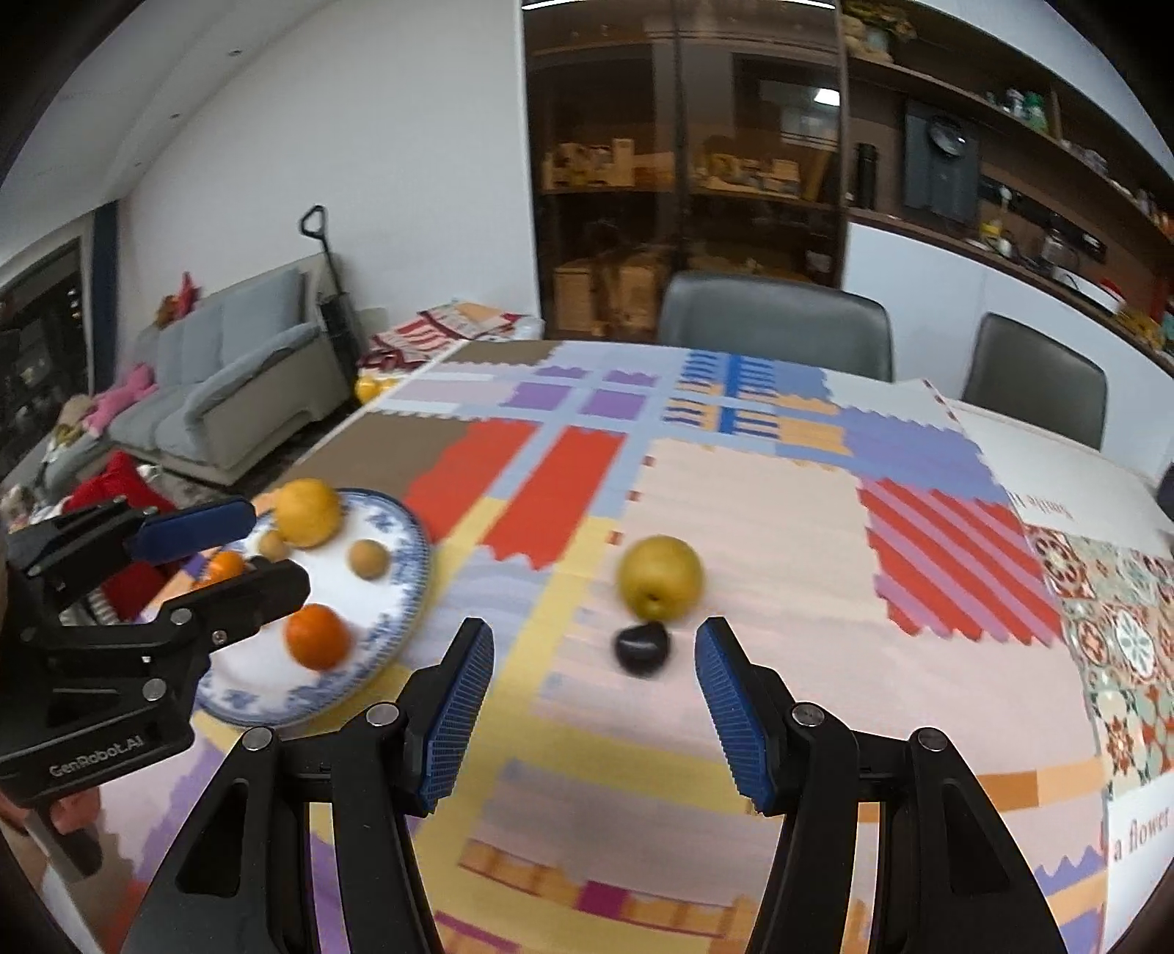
A vertical partition drawn in the image halfway between the large yellow fruit at (307,514) and the dark round fruit at (642,647) splits the picture in two. Which part holds the dark round fruit at (642,647): left or right?
[A] right [B] left
[A] right
Measuring sideways from the large yellow fruit at (307,514), which edge of the frame, left or right, could a ruler reach only in the longest distance?
[A] left [B] right
[B] right
Starting from the centre of the picture, which direction leads toward the blue-and-white plate at (254,684), right or left?
[A] right [B] left
[B] left
